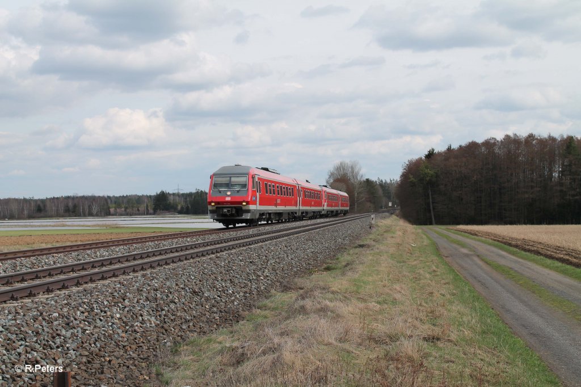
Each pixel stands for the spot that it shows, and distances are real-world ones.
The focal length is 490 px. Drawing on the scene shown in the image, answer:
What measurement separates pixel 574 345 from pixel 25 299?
9.41 m

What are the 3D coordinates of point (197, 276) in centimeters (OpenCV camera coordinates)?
(-236, 210, 1258)

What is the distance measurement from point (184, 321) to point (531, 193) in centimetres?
7269

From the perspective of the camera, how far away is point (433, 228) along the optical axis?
56.3m

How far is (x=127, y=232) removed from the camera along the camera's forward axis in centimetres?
3666

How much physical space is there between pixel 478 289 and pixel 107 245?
13746 mm

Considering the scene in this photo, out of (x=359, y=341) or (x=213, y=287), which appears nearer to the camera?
(x=359, y=341)

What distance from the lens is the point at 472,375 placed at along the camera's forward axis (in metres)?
5.90

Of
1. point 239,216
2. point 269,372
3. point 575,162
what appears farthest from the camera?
point 575,162

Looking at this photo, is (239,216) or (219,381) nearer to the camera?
(219,381)

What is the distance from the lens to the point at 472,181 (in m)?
79.8

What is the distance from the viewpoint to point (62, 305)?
817cm

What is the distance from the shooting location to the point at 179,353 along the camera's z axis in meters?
8.41

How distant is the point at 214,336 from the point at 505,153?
7778 cm

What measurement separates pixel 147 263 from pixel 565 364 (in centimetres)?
1038

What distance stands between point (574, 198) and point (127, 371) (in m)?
73.8

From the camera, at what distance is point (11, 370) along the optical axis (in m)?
6.02

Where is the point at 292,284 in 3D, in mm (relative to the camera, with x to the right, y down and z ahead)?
(59, 2711, 14695)

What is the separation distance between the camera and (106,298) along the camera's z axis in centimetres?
903

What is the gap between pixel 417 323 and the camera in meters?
8.23

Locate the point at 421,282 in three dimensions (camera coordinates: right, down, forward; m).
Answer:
(3.51, 2.40, 13.26)

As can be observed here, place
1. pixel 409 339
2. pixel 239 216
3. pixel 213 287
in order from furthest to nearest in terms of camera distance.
pixel 239 216
pixel 213 287
pixel 409 339

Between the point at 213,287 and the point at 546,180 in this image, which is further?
the point at 546,180
